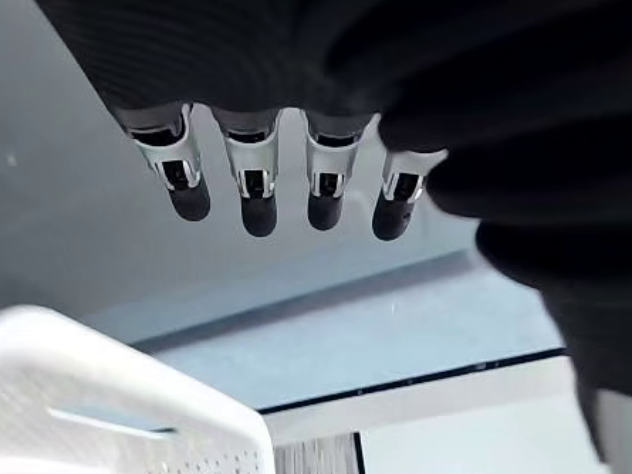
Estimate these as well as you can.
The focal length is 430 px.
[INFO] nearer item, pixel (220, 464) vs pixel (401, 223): pixel (401, 223)
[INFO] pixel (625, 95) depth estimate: 5.2 cm
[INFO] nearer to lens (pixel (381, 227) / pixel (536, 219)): pixel (536, 219)
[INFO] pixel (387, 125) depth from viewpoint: 7.3 cm
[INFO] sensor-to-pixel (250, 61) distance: 8.1 cm
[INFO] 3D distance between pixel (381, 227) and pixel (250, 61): 12.0 cm
